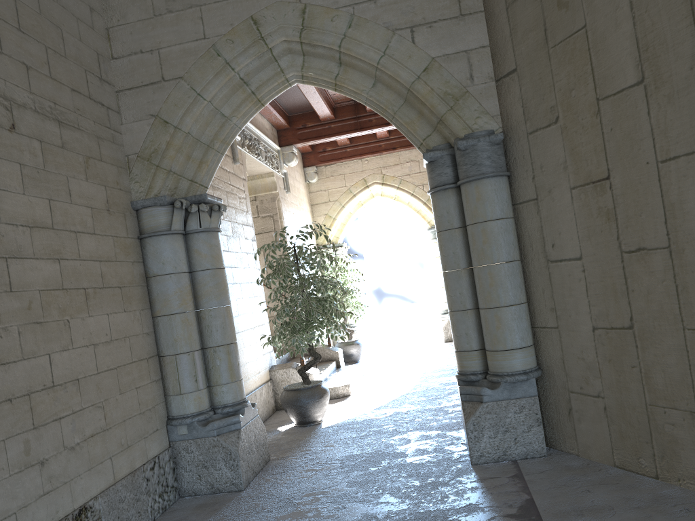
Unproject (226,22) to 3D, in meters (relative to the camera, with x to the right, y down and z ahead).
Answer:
(-0.68, -1.50, 3.39)

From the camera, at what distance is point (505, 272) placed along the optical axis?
10.5 ft

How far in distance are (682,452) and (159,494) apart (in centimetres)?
256

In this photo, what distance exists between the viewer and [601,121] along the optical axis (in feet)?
8.71

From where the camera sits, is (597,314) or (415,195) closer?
(597,314)

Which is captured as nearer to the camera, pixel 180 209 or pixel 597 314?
pixel 597 314

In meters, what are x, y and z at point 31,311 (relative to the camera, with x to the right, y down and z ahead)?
(-1.30, 0.09, 2.47)

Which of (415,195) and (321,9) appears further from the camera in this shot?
(415,195)

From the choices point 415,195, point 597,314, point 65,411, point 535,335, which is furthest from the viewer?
point 415,195

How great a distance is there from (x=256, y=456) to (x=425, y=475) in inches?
43.6

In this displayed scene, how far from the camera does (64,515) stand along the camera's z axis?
2479 mm

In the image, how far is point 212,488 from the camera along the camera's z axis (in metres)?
3.44

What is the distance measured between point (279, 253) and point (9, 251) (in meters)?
4.88

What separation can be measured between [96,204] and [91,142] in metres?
0.33

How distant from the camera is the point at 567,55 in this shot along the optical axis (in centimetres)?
279

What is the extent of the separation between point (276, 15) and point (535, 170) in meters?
1.66

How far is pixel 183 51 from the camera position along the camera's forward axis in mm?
3432

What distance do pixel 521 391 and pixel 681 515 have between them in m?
1.02

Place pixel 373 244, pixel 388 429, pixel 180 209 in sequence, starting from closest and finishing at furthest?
pixel 180 209, pixel 388 429, pixel 373 244

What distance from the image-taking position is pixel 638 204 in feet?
8.33

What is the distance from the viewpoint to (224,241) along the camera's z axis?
196 inches

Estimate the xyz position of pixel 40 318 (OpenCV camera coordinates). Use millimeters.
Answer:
(-1287, 126, 2520)

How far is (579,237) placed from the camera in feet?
9.48
